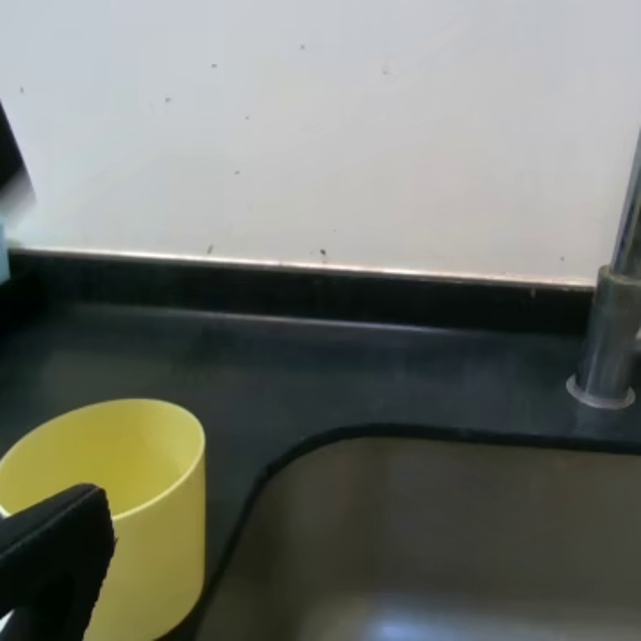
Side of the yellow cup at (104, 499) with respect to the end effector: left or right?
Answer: left
